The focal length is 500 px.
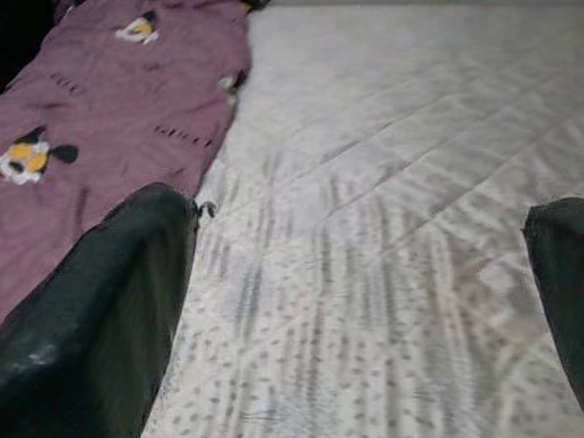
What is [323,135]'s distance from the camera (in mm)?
799

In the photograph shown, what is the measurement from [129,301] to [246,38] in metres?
1.075

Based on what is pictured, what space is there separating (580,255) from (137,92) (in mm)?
904

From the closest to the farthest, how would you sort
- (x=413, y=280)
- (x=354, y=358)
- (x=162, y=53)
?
(x=354, y=358), (x=413, y=280), (x=162, y=53)

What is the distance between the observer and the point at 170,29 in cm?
107.1

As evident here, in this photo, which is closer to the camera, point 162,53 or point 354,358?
point 354,358

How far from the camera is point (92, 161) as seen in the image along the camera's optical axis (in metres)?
0.737

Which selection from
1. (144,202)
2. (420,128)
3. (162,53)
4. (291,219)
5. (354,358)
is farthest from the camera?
(162,53)

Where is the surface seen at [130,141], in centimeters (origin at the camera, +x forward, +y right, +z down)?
(77.0, -24.4, -11.8)

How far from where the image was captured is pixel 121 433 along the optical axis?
7.3 cm

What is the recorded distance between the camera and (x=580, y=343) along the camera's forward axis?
0.083 meters

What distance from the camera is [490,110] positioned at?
0.834 meters

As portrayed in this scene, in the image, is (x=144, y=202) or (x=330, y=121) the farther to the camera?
(x=330, y=121)

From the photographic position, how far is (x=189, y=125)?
2.646 feet

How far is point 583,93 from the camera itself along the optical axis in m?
0.868

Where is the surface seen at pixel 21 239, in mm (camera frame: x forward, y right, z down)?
(618, -320, 23)

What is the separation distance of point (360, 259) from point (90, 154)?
0.437 metres

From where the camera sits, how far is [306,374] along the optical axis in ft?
1.577

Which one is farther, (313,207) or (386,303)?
(313,207)

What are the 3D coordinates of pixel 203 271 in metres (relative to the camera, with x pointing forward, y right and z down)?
(0.590, -0.101, 0.060)

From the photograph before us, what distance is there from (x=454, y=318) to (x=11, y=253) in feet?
1.649

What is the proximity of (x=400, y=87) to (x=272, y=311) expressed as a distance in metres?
0.556

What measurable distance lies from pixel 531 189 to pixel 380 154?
0.717 feet
